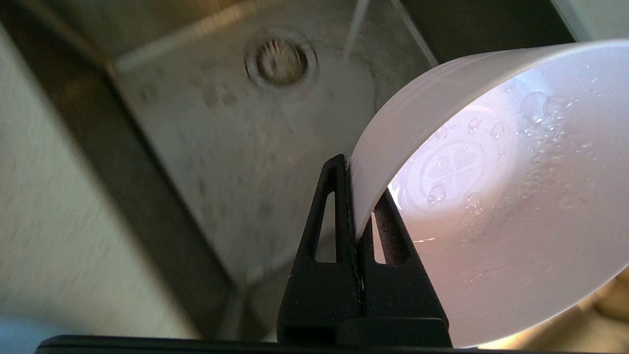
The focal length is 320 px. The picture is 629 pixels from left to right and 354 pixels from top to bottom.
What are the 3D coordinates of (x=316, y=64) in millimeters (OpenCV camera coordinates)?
(2, -198, 542)

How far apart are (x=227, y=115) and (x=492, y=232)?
0.421 m

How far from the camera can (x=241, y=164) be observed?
0.500 meters

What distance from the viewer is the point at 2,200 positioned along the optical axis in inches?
9.02

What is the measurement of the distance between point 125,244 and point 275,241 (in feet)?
0.899

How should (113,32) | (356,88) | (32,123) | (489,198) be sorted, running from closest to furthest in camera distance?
(489,198), (32,123), (113,32), (356,88)

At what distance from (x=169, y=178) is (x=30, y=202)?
24.0 centimetres

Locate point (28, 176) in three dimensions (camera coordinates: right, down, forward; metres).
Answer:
(-0.212, -0.003, 0.234)

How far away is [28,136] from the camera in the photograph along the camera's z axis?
23.6 centimetres

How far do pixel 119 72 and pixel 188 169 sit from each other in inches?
6.85

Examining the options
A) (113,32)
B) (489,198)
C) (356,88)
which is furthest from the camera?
(356,88)

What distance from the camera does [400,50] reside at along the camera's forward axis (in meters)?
0.579

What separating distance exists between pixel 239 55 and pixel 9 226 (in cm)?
37.9

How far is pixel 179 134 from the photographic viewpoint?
0.480 meters

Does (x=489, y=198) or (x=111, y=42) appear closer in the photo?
(x=489, y=198)

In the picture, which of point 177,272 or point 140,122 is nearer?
point 177,272

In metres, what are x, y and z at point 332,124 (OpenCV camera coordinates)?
(0.030, -0.095, 0.539)

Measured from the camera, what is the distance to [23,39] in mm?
270

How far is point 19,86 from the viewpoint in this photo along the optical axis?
238mm

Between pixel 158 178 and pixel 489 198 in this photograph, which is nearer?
pixel 489 198

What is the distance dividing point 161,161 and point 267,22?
28.0 centimetres

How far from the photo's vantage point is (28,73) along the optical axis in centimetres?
24.4

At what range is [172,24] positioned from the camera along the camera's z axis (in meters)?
0.467
